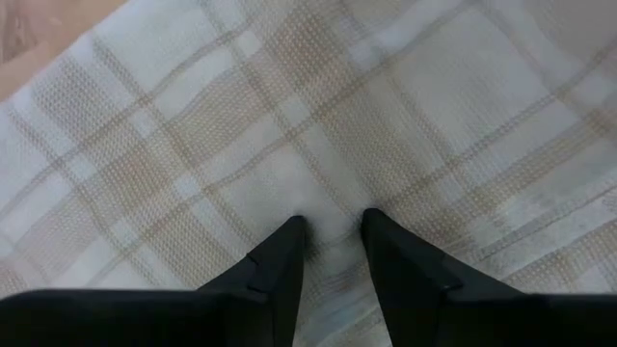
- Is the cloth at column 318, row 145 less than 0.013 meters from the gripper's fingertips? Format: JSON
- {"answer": false}
